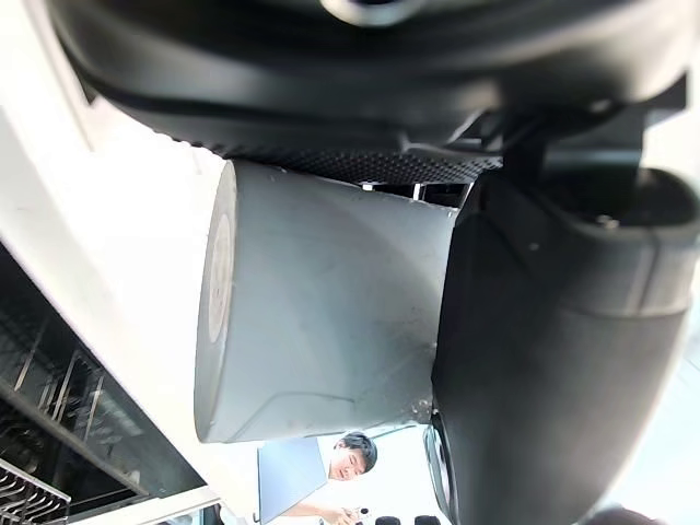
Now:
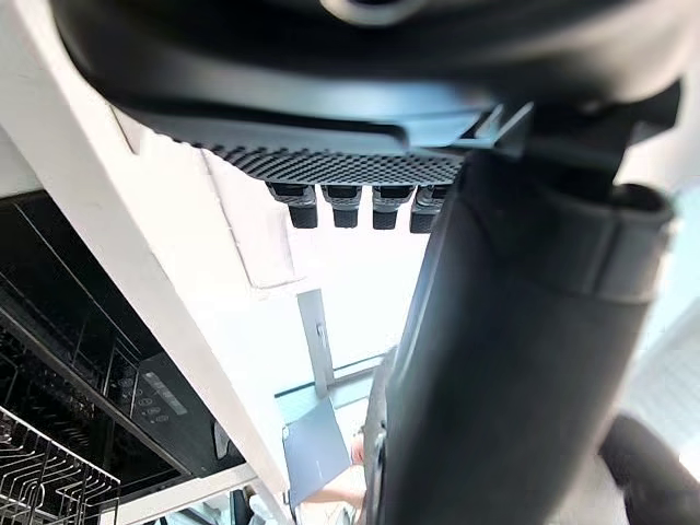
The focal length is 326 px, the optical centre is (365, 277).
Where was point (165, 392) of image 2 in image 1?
[117, 411]
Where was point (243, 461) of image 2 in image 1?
[204, 483]
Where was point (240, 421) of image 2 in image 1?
[201, 447]
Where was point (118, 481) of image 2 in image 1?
[68, 500]
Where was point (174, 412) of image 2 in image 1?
[127, 433]
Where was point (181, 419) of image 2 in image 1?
[136, 440]
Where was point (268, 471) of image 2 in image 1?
[233, 496]
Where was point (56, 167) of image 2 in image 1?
out of view
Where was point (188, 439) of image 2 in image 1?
[145, 460]
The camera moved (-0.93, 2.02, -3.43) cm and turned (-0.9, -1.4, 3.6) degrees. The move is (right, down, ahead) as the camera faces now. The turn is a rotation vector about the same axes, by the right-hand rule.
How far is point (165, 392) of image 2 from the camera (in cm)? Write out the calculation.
Same point in image 1: (117, 411)
Lens distortion: small
With the camera's turn undone = (117, 411) rotated by (0.9, 1.4, -3.6) degrees = (139, 417)
Shift in x = 139 - 165 = -26 px
Pixels from centre = 139 - 365 = -226 px
Depth = (focal length · move right - pixels from centre · move ahead) / shift = (326 · (-0.93) - (-226) · (-3.43)) / (-26) = (-303.18 - 775.18) / (-26) = -1078.36 / (-26) = 41.5 cm
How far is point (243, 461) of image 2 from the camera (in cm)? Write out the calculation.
Same point in image 1: (204, 483)
Lens distortion: small
With the camera's turn undone = (204, 483) rotated by (0.9, 1.4, -3.6) degrees = (228, 483)
Shift in y = 483 - 461 = 22 px
Pixels from centre = 483 - 277 = 206 px
Depth = (focal length · move down - pixels from centre · move ahead) / shift = (326 · 2.02 - 206 · (-3.43)) / 22 = (658.52 - (-706.58)) / 22 = 1365.1 / 22 = 62.0 cm
